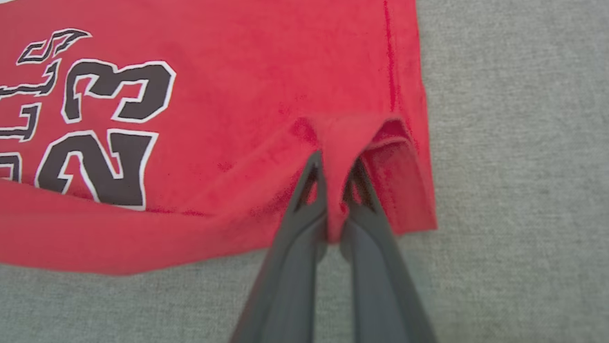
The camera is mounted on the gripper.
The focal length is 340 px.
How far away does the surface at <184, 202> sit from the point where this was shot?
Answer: 168 millimetres.
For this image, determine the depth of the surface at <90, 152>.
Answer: 196 millimetres.
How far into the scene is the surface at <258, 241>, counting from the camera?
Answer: 144 millimetres.
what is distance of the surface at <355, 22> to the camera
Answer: 174 millimetres.
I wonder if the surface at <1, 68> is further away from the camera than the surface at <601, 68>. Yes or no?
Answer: Yes.
